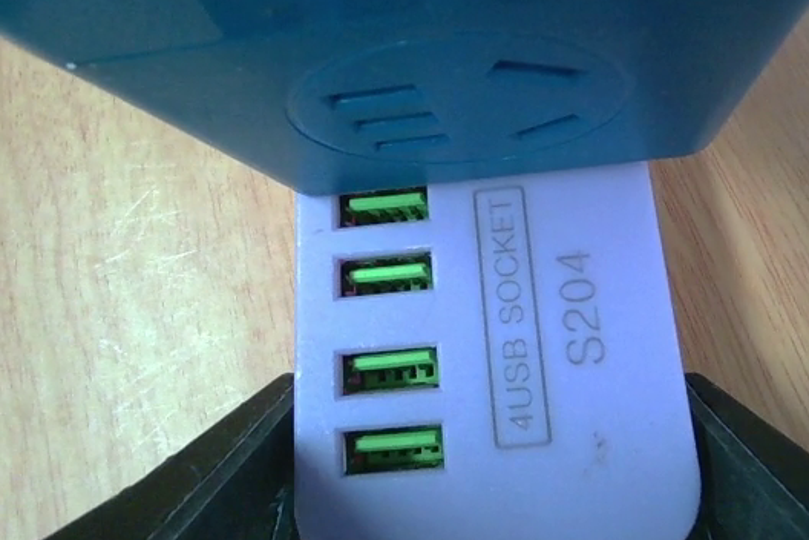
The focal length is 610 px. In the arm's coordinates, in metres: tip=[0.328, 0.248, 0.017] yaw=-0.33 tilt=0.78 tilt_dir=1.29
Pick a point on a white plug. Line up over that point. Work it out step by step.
White plug: pixel (495, 416)
Where the gripper would land: (489, 407)
Gap right in the image ≈ 0.002 m
Gap up in the image ≈ -0.002 m
Image right, in the arm's axes = (cos(yaw), sin(yaw)) = (cos(-0.33), sin(-0.33)) = (0.946, -0.324)
Image up, in the arm's axes = (-sin(yaw), cos(yaw)) = (0.324, 0.946)
Move = gap right × image right + gap up × image up = 0.002 × (0.946, -0.324) + (-0.002) × (0.324, 0.946) = (0.001, -0.003) m
Target = tip + move = (0.328, 0.248) + (0.001, -0.003) = (0.329, 0.245) m
Distance to move = √(0.001² + (-0.003)²) = 0.003 m
Lined up already (within 0.02 m)? 0.003 < 0.02, so yes
